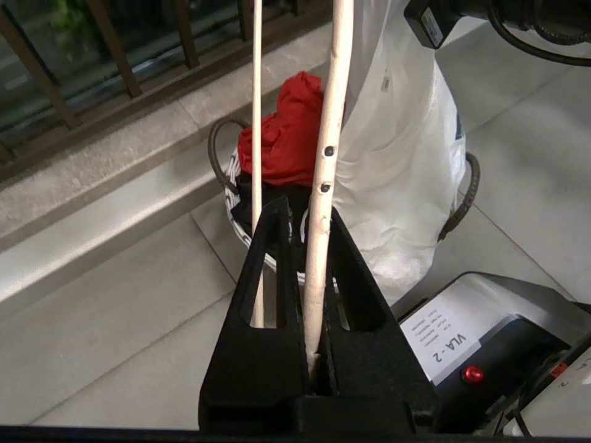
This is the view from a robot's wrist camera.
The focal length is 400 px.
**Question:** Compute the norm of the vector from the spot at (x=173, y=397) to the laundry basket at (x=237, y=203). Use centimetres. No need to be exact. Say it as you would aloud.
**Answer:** Forty-nine centimetres

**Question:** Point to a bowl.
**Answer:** Not in frame

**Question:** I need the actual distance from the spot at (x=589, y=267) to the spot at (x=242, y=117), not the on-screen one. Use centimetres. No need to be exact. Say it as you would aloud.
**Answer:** Ninety-one centimetres

